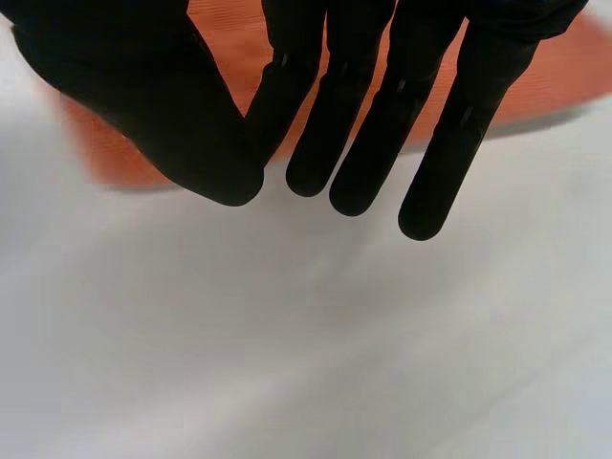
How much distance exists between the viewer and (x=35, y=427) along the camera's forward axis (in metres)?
0.184

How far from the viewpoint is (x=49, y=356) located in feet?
0.626

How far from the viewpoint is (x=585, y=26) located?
0.343m

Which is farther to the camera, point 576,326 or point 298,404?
point 576,326

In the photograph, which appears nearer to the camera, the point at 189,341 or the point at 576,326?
the point at 189,341

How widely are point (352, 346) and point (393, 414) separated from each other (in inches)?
1.95

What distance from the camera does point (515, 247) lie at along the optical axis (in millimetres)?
274

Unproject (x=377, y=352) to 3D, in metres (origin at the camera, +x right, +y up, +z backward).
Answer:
(0.046, -0.078, -0.233)

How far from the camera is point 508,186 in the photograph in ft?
0.923

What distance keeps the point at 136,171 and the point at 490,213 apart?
240 mm

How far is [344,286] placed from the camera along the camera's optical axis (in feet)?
0.769

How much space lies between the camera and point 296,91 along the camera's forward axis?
13.4cm

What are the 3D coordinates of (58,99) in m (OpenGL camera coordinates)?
(-0.134, 0.069, -0.204)

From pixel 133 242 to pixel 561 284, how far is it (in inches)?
11.81

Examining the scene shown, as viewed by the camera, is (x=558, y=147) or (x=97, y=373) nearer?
(x=97, y=373)

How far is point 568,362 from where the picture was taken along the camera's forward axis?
0.895 feet

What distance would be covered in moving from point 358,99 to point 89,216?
16.0 centimetres
